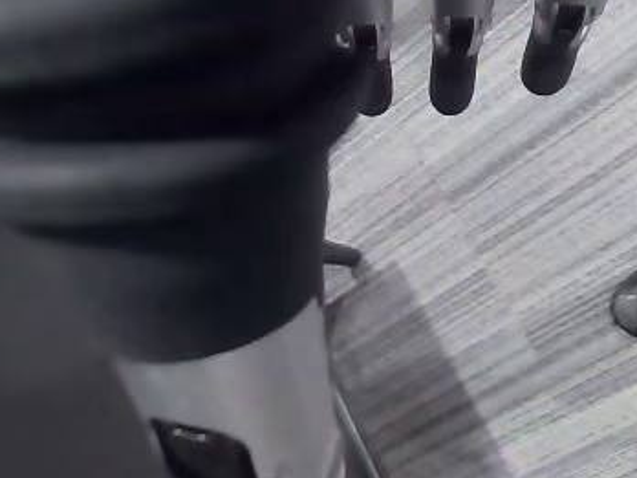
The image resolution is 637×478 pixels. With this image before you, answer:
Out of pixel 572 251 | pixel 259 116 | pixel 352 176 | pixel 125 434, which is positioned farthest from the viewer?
pixel 352 176

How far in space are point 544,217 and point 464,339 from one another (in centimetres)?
16.5

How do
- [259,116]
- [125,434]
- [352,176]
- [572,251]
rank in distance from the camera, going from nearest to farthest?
[259,116]
[125,434]
[572,251]
[352,176]

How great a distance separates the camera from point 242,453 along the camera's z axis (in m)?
0.072

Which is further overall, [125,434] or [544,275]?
[544,275]

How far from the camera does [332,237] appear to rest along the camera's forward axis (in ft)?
2.379

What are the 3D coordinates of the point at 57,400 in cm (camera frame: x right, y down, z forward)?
(-12.2, 7.6, 27.4)

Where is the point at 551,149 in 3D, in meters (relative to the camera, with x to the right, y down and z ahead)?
(0.258, -0.100, 0.593)

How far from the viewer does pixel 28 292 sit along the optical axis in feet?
0.975

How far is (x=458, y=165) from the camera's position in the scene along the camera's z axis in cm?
64.7

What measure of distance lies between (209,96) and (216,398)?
0.036 metres

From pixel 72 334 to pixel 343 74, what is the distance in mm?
283

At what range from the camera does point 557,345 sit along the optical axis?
0.571 meters

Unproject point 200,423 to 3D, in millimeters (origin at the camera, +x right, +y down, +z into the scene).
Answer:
(-14, 23, 70)

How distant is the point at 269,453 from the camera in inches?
2.91

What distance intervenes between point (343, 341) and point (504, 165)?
29.3cm

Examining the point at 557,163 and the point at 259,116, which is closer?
the point at 259,116

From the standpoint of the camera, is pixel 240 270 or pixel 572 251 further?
pixel 572 251

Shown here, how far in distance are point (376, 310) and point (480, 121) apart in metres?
0.260

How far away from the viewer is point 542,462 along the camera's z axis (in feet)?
1.854

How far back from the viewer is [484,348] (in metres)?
0.610

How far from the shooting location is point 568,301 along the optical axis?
1.868 feet

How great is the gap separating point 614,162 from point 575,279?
0.129 metres
